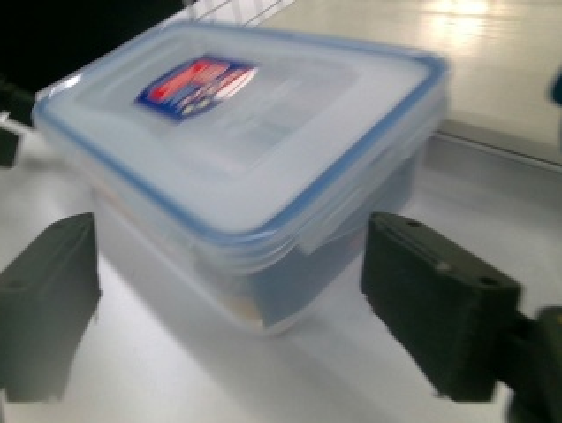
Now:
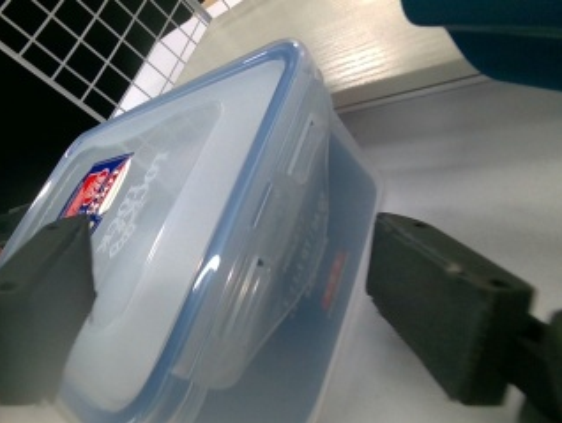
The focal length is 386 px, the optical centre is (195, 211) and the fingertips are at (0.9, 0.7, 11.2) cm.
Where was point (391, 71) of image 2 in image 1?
[484, 123]
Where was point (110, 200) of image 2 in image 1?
[232, 91]
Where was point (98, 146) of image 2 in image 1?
[210, 39]
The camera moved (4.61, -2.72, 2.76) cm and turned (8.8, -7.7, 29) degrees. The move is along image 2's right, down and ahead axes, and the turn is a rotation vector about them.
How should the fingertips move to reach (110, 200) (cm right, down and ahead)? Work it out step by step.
In image 1: (232, 91)
Lens distortion: small
Without the rotation = (232, 91) rotated by (-8.8, 7.7, -29) degrees = (233, 135)
Shift in x = 233 - 110 = 123 px
Pixels from centre = 233 - 195 = 38 px
Depth = (focal length × move right - pixels from centre × move ahead) / shift = (386 × 4.61 - 38 × 2.76) / 123 = (1779.46 - 104.88) / 123 = 1674.58 / 123 = 13.6 cm
Right of the camera = (x - centre x) × depth / focal length = (110 - 195) × 13.6 / 386 = -3.0 cm
Down from the camera = (y - centre y) × depth / focal length = (200 - 211) × 13.6 / 386 = -0.4 cm
From the fingertips = (right, down, depth) - fingertips = (-3.0, -0.4, 13.6) - (0.9, 0.7, 11.2) = (-3.9, -1.1, 2.4) cm
Is that point where the fingertips would close? no
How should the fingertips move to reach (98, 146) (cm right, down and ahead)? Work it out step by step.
In image 1: (210, 39)
Lens distortion: small
Without the rotation = (210, 39) rotated by (-8.8, 7.7, -29) degrees = (191, 105)
Shift in x = 191 - 98 = 93 px
Pixels from centre = 191 - 195 = -4 px
Depth = (focal length × move right - pixels from centre × move ahead) / shift = (386 × 4.61 - (-4) × 2.76) / 93 = (1779.46 - (-11.04)) / 93 = 1790.5 / 93 = 19.3 cm
Right of the camera = (x - centre x) × depth / focal length = (98 - 195) × 19.3 / 386 = -4.9 cm
Down from the camera = (y - centre y) × depth / focal length = (146 - 211) × 19.3 / 386 = -3.2 cm
From the fingertips = (right, down, depth) - fingertips = (-4.9, -3.2, 19.3) - (0.9, 0.7, 11.2) = (-5.8, -3.9, 8.1) cm
Is that point where the fingertips would close? no
